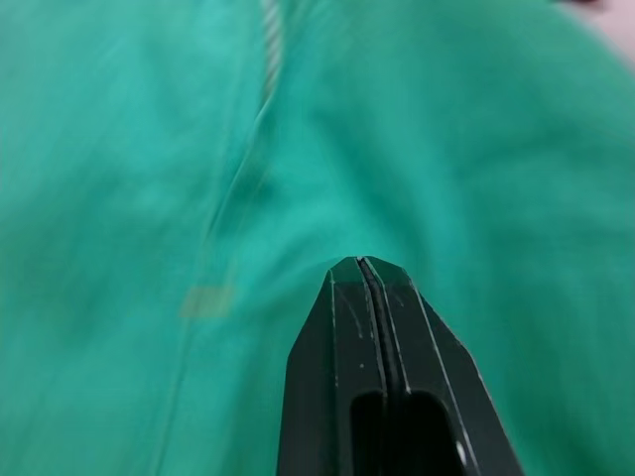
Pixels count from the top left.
How far does the camera sit from the spot at pixel (309, 251)? 104 mm.
Any idea how far the spot at pixel (272, 185) is from the spot at pixel (309, 251)? 21 mm.
How much farther away does the spot at pixel (240, 249) sit than the spot at pixel (317, 380)? 40 mm.
Depth reading at the spot at pixel (329, 130)? 120 mm.
Distance from camera to the spot at pixel (283, 252): does it exceed 50 mm? Yes.
